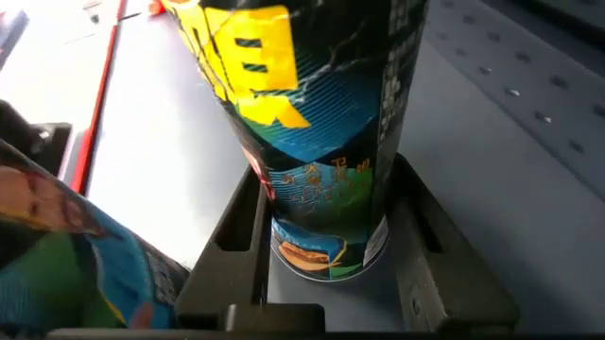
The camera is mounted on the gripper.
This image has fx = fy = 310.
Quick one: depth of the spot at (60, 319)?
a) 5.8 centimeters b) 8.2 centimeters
b) 8.2 centimeters

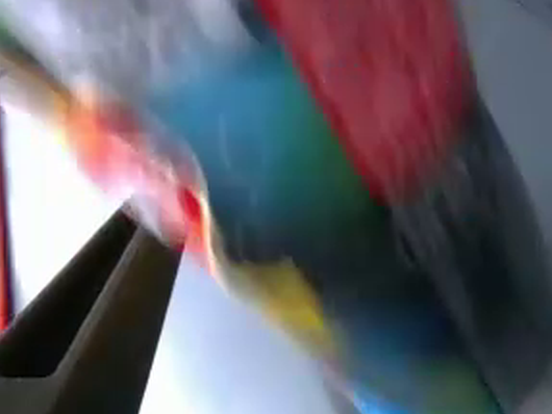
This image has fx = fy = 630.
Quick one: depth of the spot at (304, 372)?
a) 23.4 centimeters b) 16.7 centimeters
a) 23.4 centimeters

